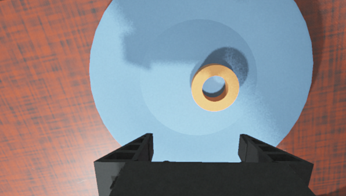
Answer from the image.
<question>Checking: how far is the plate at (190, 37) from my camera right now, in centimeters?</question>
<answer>23.0</answer>
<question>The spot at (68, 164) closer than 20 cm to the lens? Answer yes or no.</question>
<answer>No.</answer>
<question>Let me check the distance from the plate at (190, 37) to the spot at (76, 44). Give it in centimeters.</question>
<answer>14.2</answer>
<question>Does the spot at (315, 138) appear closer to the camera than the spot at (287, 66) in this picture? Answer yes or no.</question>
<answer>No.</answer>
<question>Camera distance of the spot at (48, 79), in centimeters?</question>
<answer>26.1</answer>
